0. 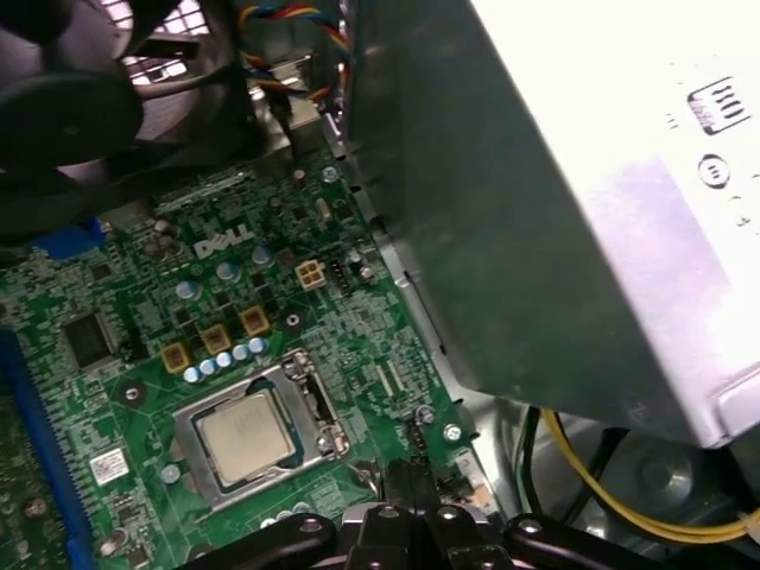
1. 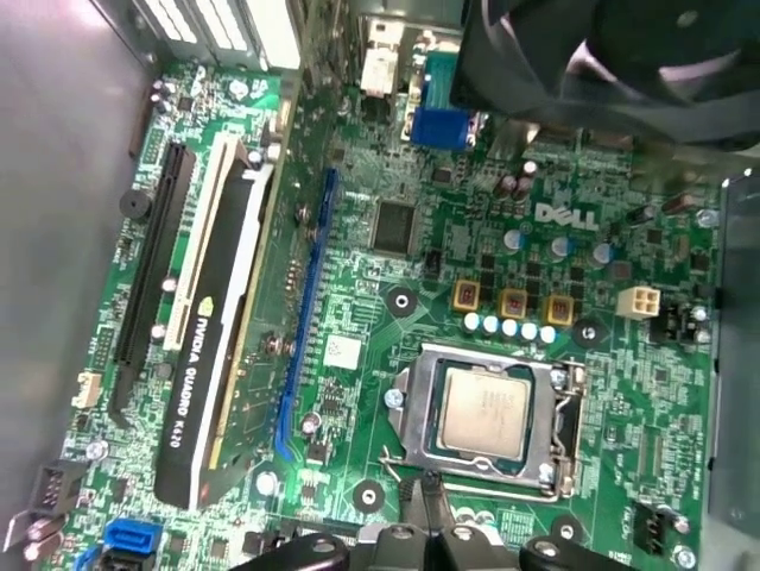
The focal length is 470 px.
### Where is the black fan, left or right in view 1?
right

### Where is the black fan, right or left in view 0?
left

